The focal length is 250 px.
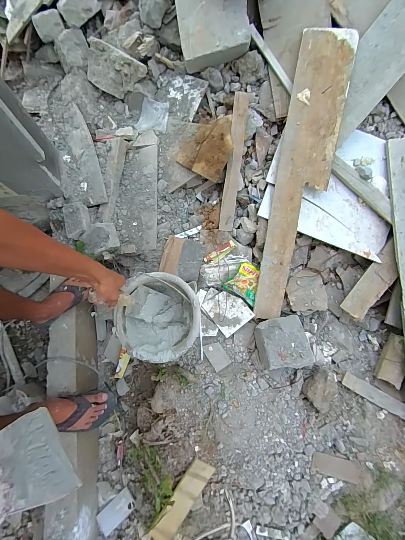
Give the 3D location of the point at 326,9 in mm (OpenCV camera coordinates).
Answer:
(388, -817, 792)

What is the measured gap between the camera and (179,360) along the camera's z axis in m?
0.853

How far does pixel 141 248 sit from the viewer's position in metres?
0.954

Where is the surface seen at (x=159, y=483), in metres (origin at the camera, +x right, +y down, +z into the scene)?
(-0.120, 0.593, 0.700)

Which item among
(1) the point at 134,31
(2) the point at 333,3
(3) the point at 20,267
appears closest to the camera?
(3) the point at 20,267

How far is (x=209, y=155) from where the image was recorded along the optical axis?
87.9cm

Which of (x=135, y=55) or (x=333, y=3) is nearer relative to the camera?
(x=333, y=3)

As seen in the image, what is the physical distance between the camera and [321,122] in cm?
82.5

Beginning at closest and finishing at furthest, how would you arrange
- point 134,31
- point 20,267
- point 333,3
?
1. point 20,267
2. point 333,3
3. point 134,31

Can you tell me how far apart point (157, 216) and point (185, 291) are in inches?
14.33

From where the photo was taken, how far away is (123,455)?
94.4cm

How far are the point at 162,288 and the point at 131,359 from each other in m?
0.391

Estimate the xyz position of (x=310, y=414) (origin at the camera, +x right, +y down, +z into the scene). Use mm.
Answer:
(368, 491, 858)

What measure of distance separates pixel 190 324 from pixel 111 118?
87.5 centimetres

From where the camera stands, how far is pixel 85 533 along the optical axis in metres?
0.788

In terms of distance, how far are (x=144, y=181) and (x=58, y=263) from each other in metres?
0.625

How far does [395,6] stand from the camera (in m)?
0.784

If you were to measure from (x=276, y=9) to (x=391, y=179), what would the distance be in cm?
68.0

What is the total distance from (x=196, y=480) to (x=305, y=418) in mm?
405

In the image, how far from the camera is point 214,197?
993mm

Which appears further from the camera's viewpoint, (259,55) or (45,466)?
(259,55)

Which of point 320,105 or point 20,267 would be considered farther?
point 320,105

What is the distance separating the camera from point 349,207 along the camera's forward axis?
89.5 cm
